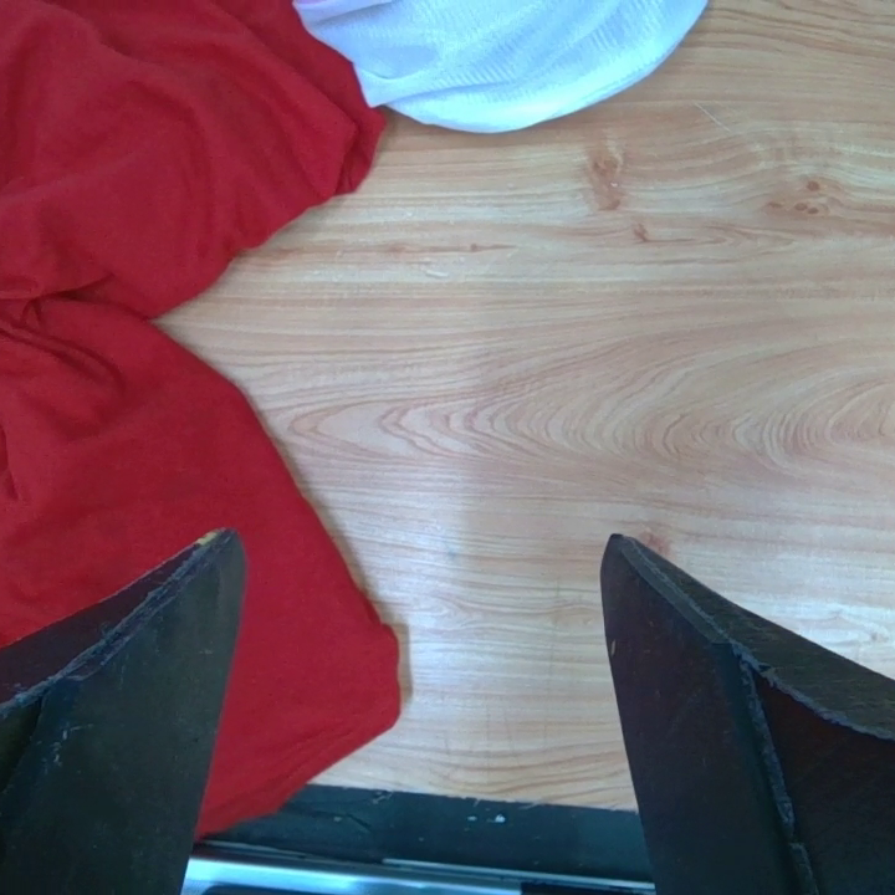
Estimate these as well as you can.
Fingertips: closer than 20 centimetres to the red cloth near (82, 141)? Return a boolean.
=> false
